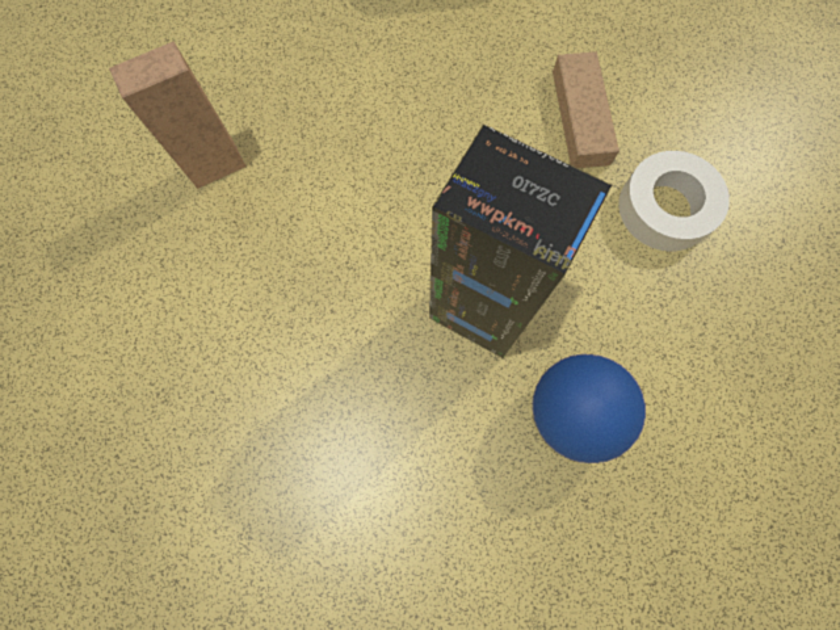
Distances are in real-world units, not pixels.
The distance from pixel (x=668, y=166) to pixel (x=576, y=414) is 0.178 meters.
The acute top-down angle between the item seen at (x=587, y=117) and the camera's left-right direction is 85 deg.
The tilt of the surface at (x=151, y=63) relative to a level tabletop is 0 deg.
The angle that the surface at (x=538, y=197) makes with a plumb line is 90 deg.
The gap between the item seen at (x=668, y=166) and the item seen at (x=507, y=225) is 0.082 meters.
